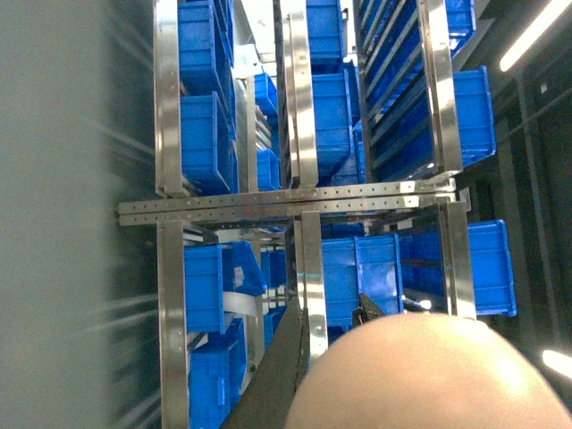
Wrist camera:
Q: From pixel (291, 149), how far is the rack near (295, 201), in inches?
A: Around 9.3 in
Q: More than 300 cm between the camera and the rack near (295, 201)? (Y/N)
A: N
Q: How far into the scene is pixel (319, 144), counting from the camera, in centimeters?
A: Around 141.6 cm
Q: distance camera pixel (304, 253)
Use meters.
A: Around 1.364 m
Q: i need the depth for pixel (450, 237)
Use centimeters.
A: Around 130.7 cm
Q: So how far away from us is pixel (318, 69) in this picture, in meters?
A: Around 1.543 m
